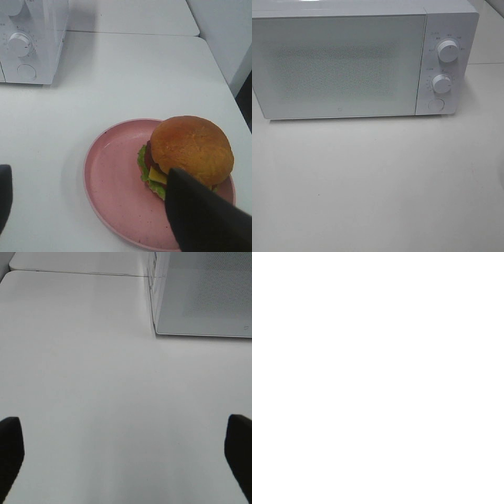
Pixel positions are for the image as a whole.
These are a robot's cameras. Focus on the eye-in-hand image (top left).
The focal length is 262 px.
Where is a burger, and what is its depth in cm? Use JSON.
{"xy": [192, 149], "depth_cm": 30.8}
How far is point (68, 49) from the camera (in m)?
0.61
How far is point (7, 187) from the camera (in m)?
0.11
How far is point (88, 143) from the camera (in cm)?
42.7
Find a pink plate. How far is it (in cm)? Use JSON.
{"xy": [118, 178], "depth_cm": 37.9}
